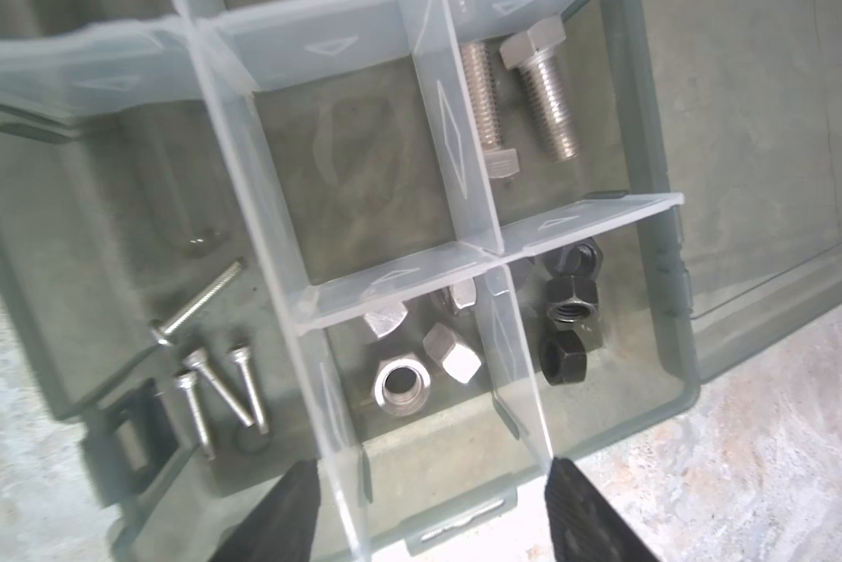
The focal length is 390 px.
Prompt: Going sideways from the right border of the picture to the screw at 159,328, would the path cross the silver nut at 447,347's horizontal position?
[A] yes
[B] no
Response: [A]

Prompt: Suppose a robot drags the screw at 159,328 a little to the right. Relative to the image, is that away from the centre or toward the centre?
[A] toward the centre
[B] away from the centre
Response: [A]

